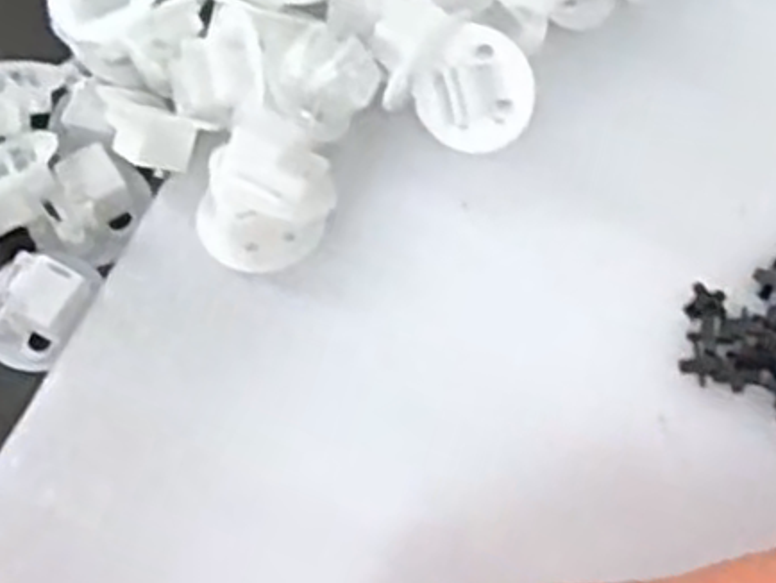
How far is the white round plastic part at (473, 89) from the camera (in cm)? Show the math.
Endpoints: (473, 22), (473, 155)
Actual size ≈ 3.5 cm
Apparent size = 155 − 22 = 133 px
Focal length ≈ 1220 px
Depth = focal length × actual size ÷ apparent size = 1220 × 3.5 ÷ 133 = 32.1 cm
